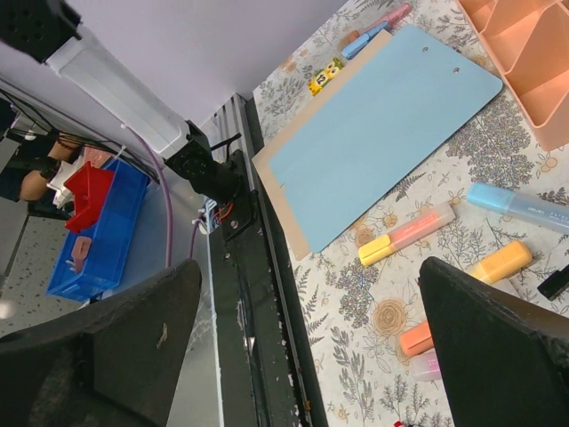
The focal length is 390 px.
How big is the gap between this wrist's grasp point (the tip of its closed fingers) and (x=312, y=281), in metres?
0.359

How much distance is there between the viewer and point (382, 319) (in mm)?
407

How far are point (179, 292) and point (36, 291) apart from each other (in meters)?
2.498

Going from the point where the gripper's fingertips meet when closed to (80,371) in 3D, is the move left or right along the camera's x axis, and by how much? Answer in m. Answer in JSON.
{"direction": "left", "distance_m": 0.049}

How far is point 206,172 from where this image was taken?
2.091 feet

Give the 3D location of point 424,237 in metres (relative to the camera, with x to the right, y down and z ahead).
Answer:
(0.154, 0.026, 0.413)

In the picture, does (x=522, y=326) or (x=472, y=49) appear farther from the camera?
(x=472, y=49)

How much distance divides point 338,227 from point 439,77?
0.773ft

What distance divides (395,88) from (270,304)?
349 millimetres

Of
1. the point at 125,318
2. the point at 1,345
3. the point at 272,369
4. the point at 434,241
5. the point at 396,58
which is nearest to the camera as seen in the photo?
the point at 1,345

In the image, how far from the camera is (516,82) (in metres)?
0.390

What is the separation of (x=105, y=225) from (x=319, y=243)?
60.0cm

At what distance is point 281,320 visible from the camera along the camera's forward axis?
508 mm

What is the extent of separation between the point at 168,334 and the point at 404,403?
1.037ft

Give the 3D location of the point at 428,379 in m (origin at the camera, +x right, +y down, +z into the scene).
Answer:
(0.134, 0.154, 0.344)

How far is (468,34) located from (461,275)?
501mm

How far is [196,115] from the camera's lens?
0.941m

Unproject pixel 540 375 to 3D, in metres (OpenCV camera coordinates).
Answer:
(0.047, 0.030, 0.067)

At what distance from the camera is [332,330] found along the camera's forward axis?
1.465 feet

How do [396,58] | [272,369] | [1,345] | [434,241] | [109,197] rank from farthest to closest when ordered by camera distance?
[109,197] → [396,58] → [272,369] → [434,241] → [1,345]

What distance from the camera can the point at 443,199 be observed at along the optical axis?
1.377ft

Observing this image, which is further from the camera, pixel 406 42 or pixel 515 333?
pixel 406 42

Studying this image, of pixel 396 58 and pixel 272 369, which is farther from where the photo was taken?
pixel 396 58

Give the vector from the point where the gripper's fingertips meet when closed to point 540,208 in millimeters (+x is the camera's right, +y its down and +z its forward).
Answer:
(221, -24, 181)

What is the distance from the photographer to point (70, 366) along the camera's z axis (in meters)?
0.072

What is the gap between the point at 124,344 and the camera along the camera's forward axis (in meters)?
0.091

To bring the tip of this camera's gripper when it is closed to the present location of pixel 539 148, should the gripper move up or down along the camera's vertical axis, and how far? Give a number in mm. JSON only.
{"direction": "up", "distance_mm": 86}
